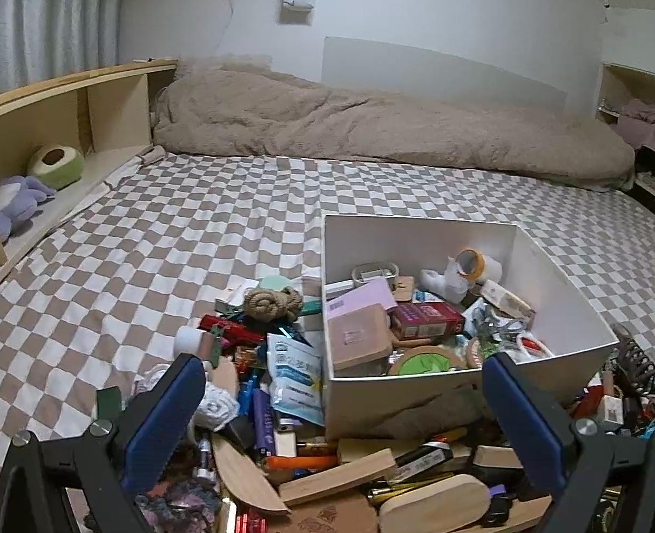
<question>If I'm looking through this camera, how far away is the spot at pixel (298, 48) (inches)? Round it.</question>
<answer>roughly 42 inches</answer>
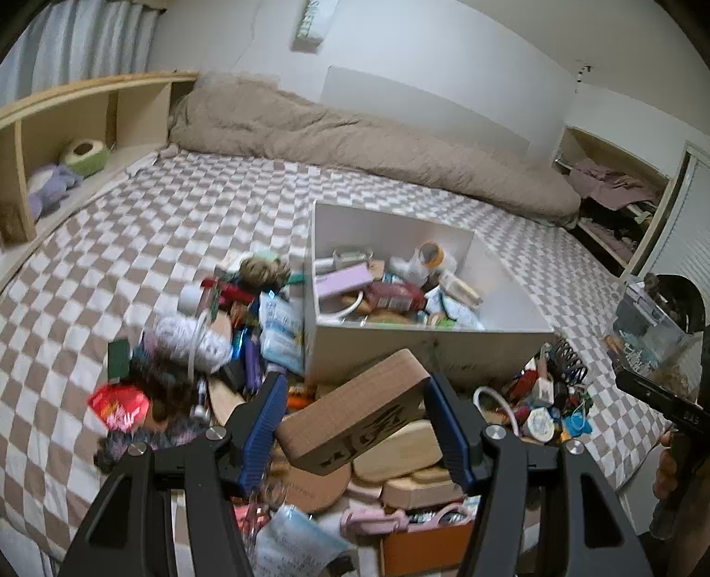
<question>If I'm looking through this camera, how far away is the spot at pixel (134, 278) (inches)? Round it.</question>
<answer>roughly 13 inches</answer>
